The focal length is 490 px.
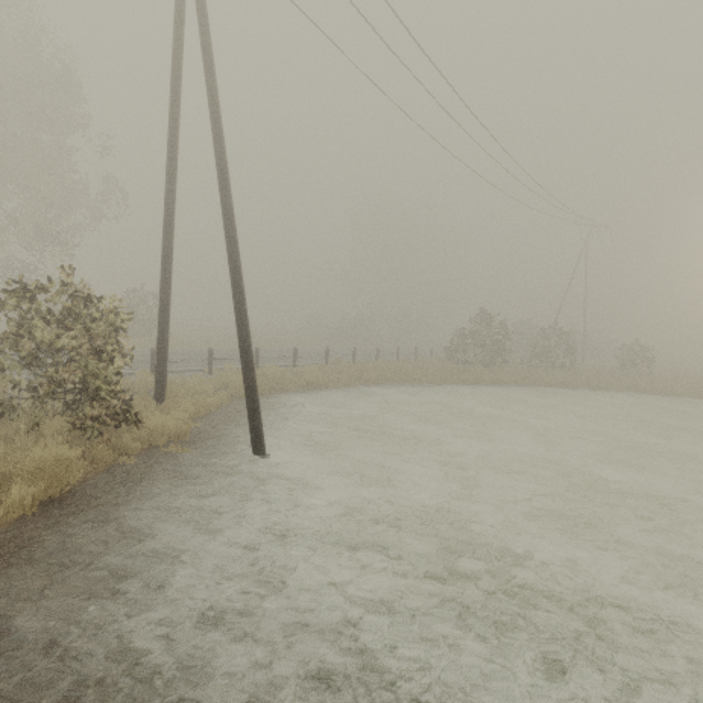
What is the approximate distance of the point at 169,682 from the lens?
3.42 m

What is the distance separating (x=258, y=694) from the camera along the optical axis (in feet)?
11.3

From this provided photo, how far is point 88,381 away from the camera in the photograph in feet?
25.5

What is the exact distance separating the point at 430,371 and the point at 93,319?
63.6 ft

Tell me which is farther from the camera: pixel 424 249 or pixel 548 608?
pixel 424 249

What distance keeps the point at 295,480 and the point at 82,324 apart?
4.43 m

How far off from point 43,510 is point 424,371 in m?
20.4

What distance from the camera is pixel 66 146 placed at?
26.4 meters

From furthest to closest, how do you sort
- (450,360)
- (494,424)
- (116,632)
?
(450,360)
(494,424)
(116,632)

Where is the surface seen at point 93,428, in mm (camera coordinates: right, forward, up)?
(-4212, 7534, -1275)

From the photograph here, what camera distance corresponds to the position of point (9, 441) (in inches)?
296

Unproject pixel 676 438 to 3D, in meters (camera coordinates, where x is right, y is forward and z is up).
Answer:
(10.51, 16.40, -2.92)

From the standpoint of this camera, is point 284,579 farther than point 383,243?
No

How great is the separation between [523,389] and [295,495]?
19.9 meters

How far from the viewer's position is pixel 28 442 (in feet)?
25.4

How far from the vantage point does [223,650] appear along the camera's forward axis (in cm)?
386

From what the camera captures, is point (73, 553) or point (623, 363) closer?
point (73, 553)

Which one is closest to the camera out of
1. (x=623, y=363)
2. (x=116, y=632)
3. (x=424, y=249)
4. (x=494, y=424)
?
(x=116, y=632)

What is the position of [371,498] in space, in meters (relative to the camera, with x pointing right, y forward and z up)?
(0.31, 7.94, -2.49)

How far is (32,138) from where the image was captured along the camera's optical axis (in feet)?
83.5

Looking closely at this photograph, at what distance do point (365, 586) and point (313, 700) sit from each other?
1.79 m

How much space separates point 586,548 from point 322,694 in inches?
198
